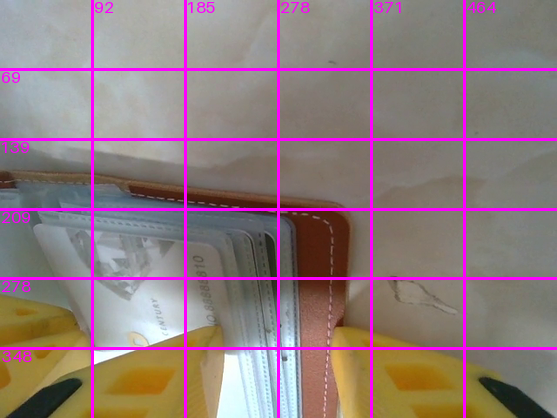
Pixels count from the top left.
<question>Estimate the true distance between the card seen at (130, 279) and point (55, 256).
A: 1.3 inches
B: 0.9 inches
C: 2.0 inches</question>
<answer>B</answer>
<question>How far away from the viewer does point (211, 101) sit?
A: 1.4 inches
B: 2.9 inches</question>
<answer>B</answer>
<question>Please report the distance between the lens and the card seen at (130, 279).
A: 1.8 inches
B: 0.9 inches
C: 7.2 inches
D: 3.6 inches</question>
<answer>D</answer>
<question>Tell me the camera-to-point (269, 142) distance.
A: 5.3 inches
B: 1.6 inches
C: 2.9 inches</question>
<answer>C</answer>
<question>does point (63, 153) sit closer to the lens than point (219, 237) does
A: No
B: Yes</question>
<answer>A</answer>
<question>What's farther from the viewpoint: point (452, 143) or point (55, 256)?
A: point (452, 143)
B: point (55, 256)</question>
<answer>B</answer>
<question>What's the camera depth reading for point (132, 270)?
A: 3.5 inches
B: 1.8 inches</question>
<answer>A</answer>
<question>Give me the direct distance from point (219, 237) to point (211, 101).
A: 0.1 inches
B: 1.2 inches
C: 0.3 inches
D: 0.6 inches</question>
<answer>B</answer>
